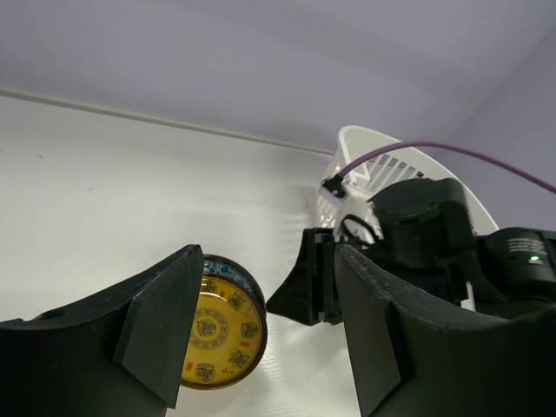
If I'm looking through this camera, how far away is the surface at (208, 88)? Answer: 68.1 centimetres
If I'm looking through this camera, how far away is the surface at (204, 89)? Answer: 68.0 centimetres
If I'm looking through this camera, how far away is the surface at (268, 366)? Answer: 43.9 centimetres
